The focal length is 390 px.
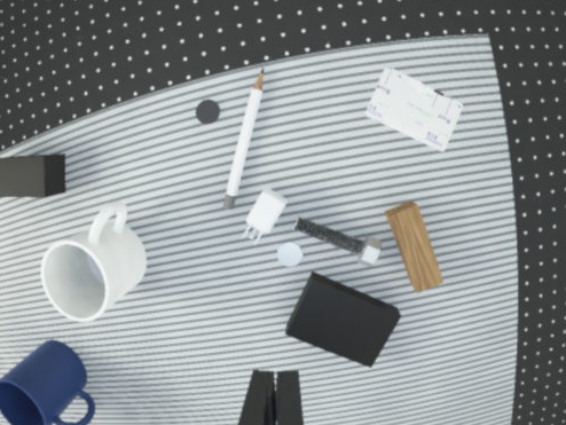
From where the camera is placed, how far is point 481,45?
0.337 meters

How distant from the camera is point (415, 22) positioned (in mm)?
979

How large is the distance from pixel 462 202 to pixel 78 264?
409 millimetres

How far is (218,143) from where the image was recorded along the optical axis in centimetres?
37.7

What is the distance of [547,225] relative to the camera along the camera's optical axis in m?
1.035

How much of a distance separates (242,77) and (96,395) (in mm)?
433

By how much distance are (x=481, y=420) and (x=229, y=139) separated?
1.490 feet

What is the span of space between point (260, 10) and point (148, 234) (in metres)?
0.855

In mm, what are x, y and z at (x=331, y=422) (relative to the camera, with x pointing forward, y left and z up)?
(419, -56, -250)

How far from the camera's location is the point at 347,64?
354 mm

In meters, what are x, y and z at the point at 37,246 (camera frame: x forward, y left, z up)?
(0.414, 0.300, -0.036)

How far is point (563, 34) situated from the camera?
36.62 inches

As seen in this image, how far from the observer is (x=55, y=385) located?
1.221ft

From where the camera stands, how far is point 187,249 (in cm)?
39.7

